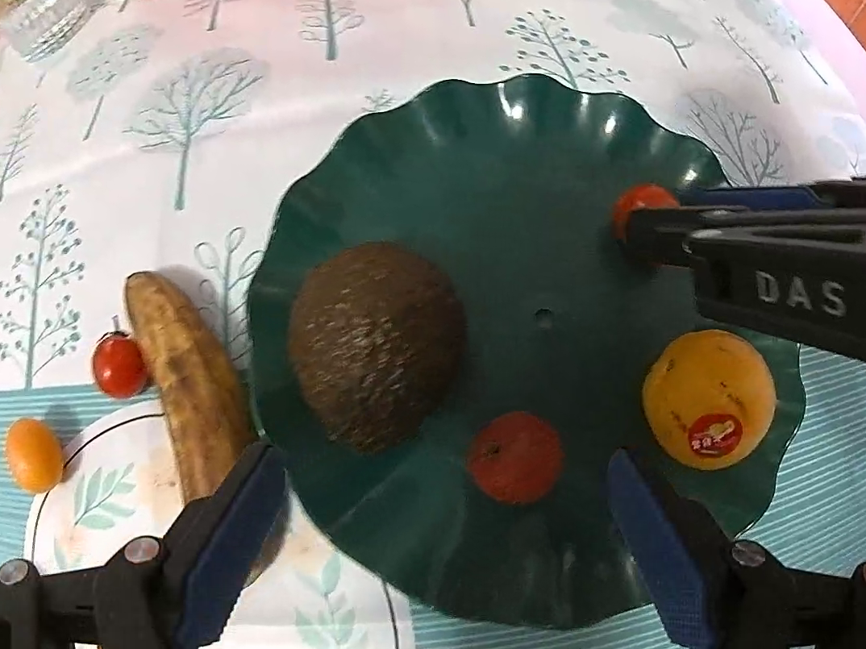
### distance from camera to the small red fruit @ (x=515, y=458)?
16.1 cm

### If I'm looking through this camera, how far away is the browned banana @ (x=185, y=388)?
16.8 cm

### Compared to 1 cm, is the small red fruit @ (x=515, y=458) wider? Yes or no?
yes

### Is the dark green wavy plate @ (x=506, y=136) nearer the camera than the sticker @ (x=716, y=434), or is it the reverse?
the sticker

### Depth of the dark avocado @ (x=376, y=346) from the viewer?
15.2 cm

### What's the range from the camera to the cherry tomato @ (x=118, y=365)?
18.1 cm

